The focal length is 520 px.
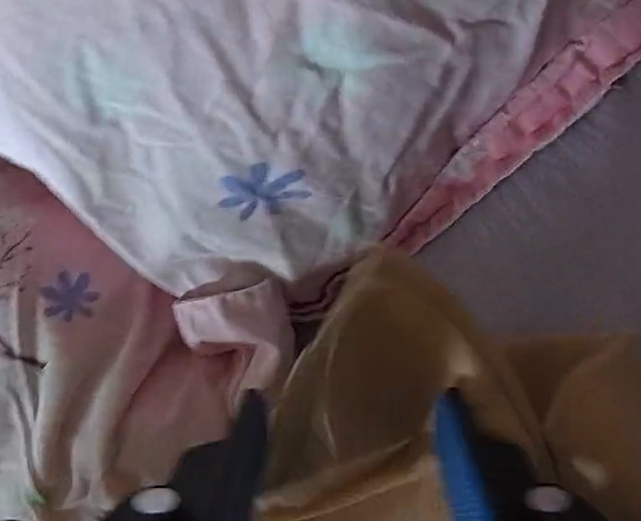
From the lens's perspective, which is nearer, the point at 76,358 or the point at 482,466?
the point at 482,466

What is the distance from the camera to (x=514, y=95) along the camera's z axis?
14.6 centimetres

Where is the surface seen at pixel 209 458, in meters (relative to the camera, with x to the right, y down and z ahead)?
(-0.021, 0.036, 0.088)

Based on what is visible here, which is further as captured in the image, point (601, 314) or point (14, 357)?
point (14, 357)

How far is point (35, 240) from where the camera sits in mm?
199

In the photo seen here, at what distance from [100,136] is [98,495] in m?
0.201

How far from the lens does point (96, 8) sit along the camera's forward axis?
9.7cm

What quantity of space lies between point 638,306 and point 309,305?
12.2 centimetres

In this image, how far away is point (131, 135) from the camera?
0.126m

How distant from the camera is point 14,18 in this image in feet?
0.324

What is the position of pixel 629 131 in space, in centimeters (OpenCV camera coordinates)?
(9.1, -3.9, 13.1)

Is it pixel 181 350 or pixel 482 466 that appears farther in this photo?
pixel 181 350

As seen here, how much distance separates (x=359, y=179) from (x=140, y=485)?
0.187 metres

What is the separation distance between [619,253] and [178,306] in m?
0.158

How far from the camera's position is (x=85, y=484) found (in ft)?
0.782

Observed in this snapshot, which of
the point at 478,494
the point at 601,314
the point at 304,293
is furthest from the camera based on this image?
the point at 304,293

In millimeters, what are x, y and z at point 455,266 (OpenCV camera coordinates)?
(46, 2, 171)

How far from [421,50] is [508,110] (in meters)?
0.051

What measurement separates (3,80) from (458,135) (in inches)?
5.27

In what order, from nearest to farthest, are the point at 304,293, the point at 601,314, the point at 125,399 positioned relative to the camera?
1. the point at 601,314
2. the point at 304,293
3. the point at 125,399

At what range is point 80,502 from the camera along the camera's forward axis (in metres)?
0.249

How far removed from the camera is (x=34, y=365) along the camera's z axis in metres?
0.210

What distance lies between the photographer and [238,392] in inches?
8.45
